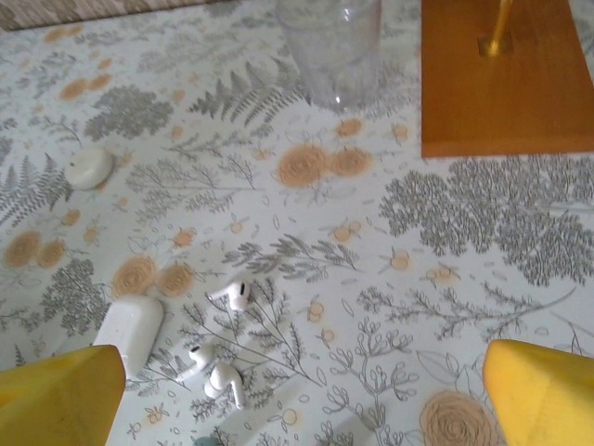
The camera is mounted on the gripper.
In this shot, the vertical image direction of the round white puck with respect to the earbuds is up.
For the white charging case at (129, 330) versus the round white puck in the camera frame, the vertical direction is down.
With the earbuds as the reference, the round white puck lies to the left in the picture.
